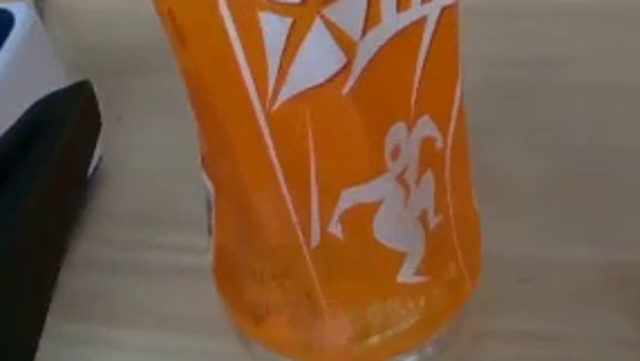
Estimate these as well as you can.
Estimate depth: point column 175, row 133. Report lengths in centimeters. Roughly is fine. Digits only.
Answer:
27
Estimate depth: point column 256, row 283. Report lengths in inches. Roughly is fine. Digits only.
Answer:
7
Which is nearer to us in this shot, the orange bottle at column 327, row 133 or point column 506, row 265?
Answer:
orange bottle at column 327, row 133
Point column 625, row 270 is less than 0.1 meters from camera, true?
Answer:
no
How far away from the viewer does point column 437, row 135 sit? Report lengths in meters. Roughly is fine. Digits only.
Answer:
0.15
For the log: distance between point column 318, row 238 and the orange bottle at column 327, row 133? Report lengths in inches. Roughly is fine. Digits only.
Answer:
1
